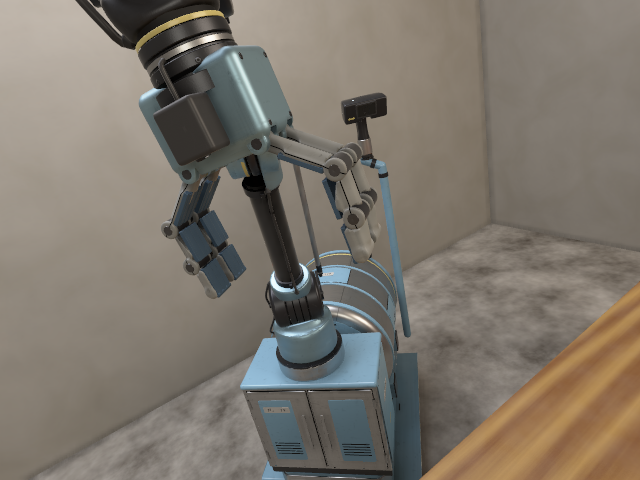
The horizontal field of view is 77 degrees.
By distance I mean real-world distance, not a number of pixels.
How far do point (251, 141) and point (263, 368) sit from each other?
106.2 centimetres

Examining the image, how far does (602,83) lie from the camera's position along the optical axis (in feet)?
7.552

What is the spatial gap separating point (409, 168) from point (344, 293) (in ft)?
5.042

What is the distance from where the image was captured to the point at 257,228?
2161 mm

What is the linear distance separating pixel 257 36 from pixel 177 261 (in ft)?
3.792

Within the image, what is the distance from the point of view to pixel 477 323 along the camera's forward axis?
7.080 ft

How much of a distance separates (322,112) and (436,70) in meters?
0.933

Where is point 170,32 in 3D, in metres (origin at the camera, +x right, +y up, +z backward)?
(-0.089, 0.124, -0.241)

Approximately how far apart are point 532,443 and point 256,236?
5.767ft

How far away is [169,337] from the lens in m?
2.020

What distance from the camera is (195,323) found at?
6.824ft

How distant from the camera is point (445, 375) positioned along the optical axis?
6.107 ft

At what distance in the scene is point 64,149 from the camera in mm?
1621

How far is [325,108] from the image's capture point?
2235 millimetres

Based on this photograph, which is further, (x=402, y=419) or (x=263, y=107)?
(x=402, y=419)

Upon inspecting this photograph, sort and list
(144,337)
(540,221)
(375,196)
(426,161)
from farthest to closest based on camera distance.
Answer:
1. (540,221)
2. (426,161)
3. (144,337)
4. (375,196)

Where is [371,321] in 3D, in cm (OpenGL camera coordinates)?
(16.7, -26.5, -131.2)

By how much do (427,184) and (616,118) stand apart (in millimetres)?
1114

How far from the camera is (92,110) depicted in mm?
1646

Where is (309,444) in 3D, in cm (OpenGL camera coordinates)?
(-3.1, -61.3, -120.9)

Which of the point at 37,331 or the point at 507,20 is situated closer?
the point at 37,331

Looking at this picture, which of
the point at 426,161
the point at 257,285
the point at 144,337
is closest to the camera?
the point at 144,337

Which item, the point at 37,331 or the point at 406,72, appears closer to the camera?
the point at 37,331
